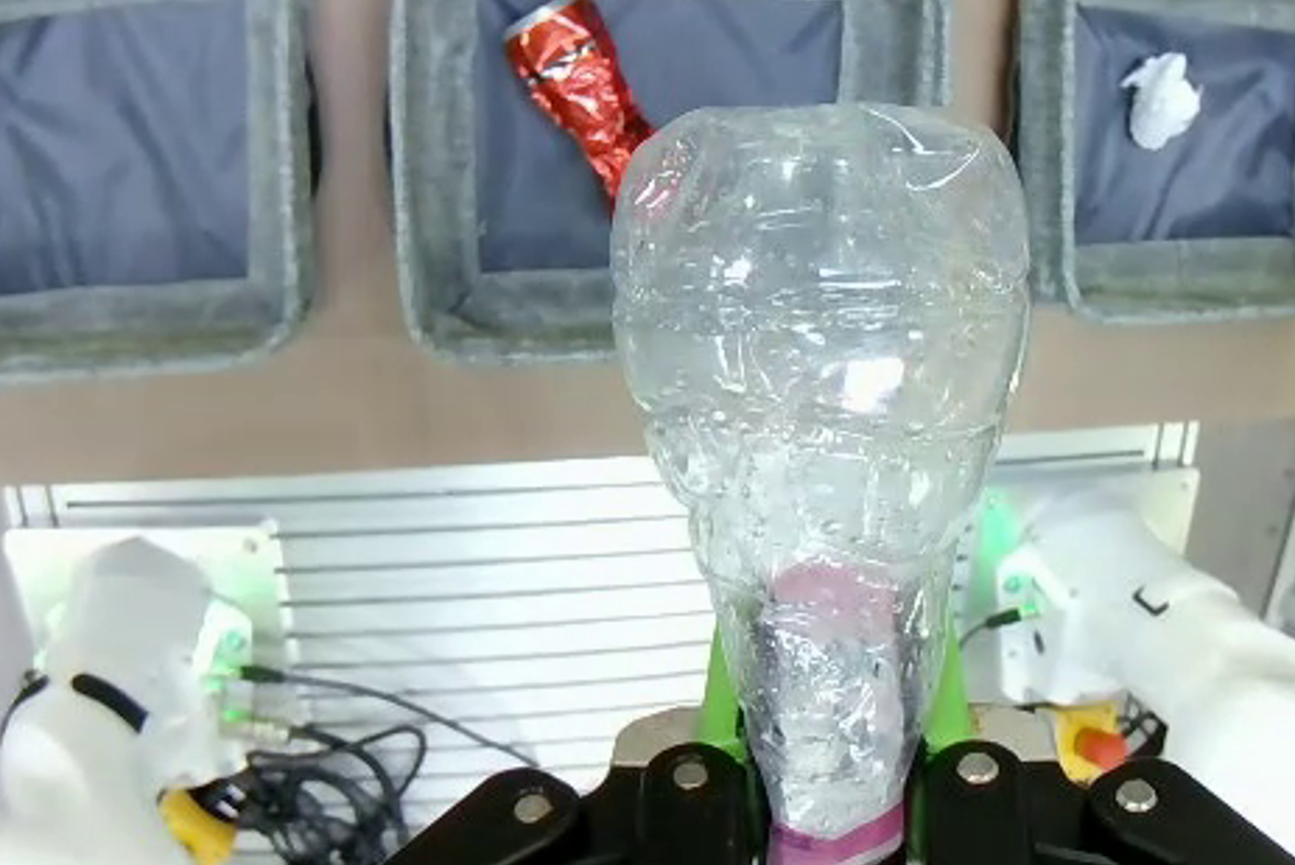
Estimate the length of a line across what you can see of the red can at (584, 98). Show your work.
Physical span ≈ 4.4 cm
Edges: (552, 119), (623, 74)
Apparent span = sqrt((623 - 552)^2 + (119 - 74)^2) = 84 px
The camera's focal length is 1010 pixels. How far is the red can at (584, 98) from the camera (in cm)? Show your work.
Distance = focal length * physical span / apparent span = 1010 * 4.4 / 84 = 52.9 cm
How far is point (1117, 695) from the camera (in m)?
0.896
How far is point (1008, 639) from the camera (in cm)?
88.6
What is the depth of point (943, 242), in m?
0.108
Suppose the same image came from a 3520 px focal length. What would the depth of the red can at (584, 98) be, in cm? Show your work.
Distance = focal length * physical span / apparent span = 3520 * 4.4 / 84 = 184.4 cm
